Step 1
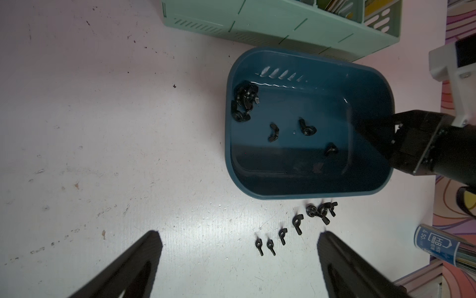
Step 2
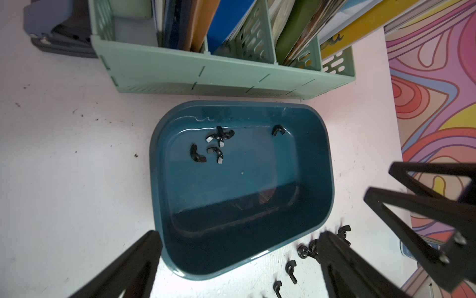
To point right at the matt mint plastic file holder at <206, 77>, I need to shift 4 centimeters left and 7 centimeters up.
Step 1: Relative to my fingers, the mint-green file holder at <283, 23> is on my right.
